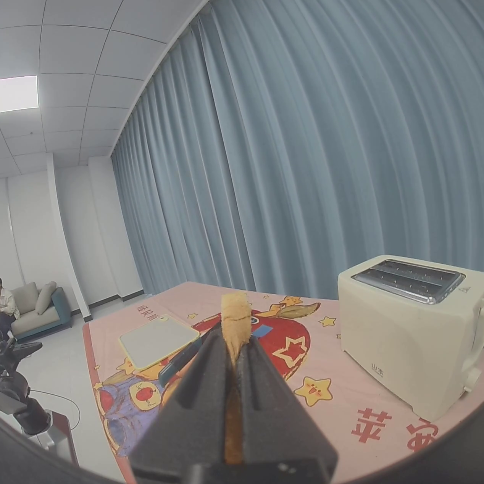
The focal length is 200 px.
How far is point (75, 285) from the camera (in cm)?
260.4
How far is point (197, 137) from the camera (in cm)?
145.2
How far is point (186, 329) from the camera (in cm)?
54.8
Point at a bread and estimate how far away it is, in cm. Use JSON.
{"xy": [236, 318], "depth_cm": 8.4}
